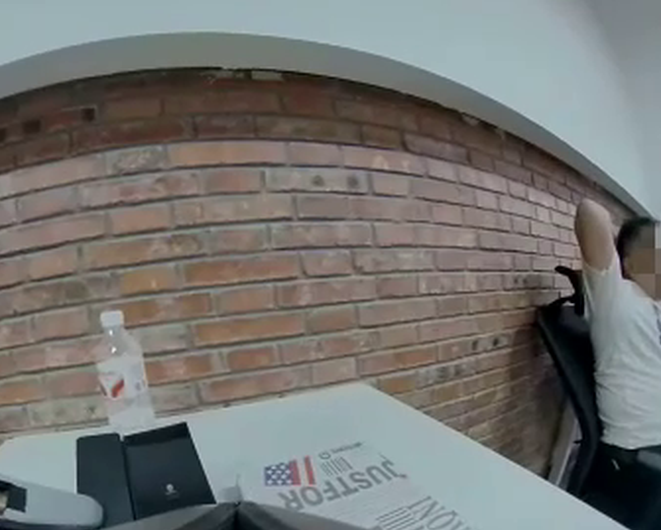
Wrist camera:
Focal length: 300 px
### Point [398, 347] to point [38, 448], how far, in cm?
approx. 82.4 centimeters

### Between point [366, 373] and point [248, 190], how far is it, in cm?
approx. 48.4 centimeters

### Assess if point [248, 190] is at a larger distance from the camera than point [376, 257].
nope

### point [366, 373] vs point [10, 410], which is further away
point [366, 373]

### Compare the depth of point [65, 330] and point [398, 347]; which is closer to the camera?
point [65, 330]

